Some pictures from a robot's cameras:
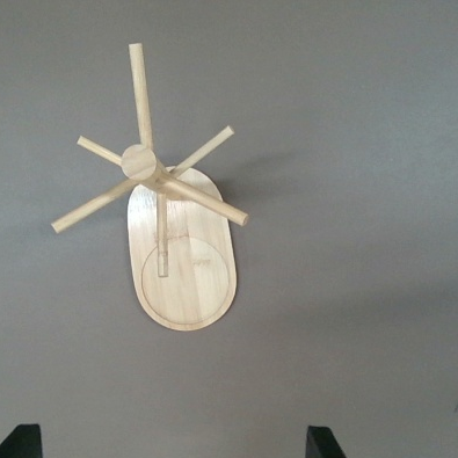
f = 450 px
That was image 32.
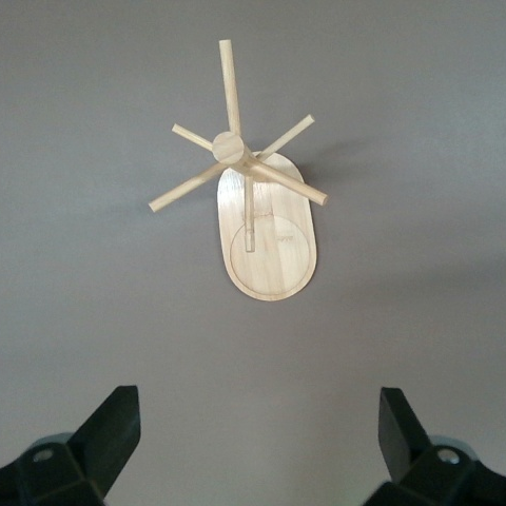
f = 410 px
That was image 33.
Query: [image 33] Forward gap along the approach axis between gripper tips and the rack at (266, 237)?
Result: The rack at (266, 237) is 44.5 centimetres ahead.
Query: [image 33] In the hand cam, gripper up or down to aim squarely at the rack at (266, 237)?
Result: In the picture, up.
